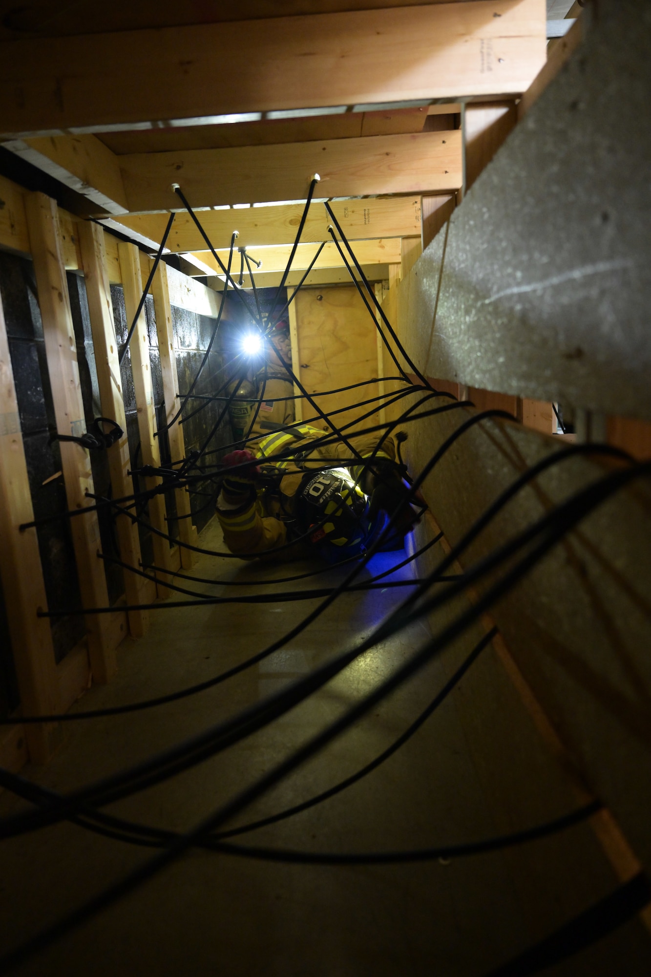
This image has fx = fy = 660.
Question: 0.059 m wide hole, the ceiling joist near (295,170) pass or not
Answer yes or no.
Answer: no

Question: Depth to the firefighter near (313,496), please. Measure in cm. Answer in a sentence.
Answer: From the lens, the firefighter near (313,496) is about 243 cm away.

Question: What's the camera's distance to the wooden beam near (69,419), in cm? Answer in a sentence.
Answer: The estimated depth of the wooden beam near (69,419) from the camera is 163 cm.

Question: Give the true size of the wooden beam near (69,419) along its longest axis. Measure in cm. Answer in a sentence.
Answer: Tip to tip, the wooden beam near (69,419) measures about 122 cm.

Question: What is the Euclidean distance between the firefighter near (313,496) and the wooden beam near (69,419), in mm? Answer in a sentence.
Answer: The distance of the firefighter near (313,496) from the wooden beam near (69,419) is about 1011 mm.

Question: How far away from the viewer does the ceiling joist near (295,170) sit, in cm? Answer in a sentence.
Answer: From where the picture was taken, the ceiling joist near (295,170) is about 161 cm away.

